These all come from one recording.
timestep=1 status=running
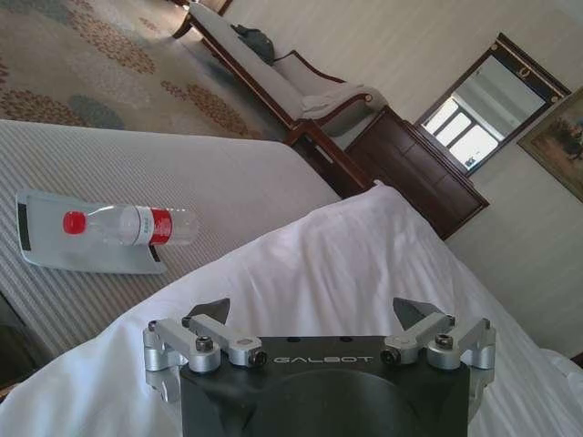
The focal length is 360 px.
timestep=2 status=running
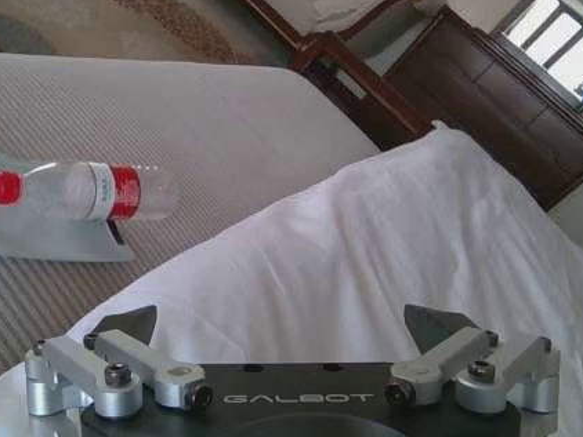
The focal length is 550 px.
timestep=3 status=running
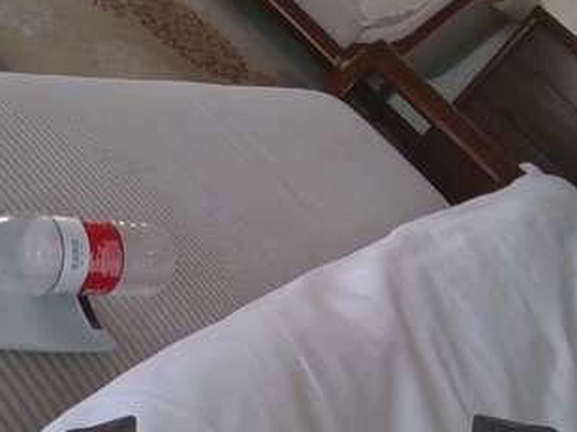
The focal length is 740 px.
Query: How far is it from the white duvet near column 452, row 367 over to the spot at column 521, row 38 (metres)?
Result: Around 2.76 m.
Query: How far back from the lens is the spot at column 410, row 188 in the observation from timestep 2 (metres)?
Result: Around 0.91 m.
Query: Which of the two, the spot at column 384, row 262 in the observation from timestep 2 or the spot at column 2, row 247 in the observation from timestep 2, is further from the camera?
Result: The spot at column 384, row 262 in the observation from timestep 2.
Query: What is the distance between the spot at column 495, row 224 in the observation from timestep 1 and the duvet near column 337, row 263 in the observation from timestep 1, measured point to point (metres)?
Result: Around 3.16 m.
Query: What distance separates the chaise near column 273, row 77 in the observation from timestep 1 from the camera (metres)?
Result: Around 3.17 m.
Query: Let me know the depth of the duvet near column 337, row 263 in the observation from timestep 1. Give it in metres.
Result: Around 0.64 m.
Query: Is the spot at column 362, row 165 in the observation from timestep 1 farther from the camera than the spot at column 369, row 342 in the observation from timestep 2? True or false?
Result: True.
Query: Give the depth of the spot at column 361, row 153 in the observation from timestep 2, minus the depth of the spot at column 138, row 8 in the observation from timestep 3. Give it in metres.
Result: -1.20 m.
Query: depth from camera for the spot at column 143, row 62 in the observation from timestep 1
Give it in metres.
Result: Around 2.43 m.
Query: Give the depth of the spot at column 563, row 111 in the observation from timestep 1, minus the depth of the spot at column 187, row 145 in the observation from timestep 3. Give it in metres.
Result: 1.93 m.
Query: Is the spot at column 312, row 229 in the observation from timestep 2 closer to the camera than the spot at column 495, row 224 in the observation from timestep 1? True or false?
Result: True.
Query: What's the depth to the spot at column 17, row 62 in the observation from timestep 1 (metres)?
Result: Around 1.50 m.
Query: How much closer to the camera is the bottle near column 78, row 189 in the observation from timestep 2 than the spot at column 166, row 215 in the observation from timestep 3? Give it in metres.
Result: 0.28 m.
